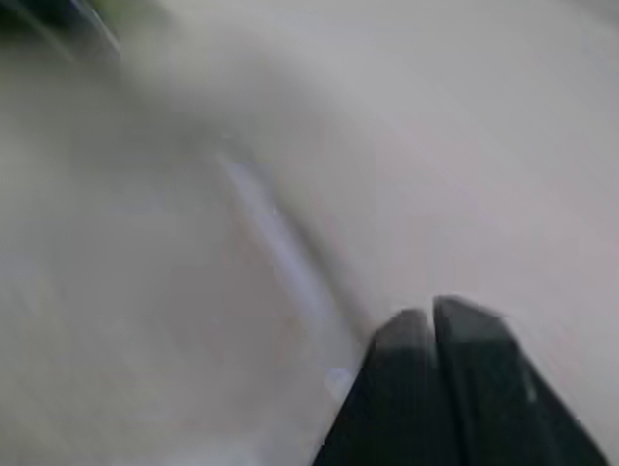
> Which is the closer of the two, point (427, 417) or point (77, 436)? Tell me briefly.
Point (427, 417) sits closer.
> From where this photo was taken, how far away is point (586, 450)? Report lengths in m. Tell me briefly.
Its depth is about 0.062 m.
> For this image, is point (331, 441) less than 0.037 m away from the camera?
no
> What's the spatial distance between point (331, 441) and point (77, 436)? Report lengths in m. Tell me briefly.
About 0.155 m, straight-line.
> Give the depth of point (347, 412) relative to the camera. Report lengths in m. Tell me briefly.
Estimated at 0.068 m.
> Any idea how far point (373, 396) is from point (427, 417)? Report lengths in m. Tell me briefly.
Around 0.007 m, point to point.
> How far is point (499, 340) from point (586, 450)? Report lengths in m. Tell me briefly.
Estimated: 0.017 m.
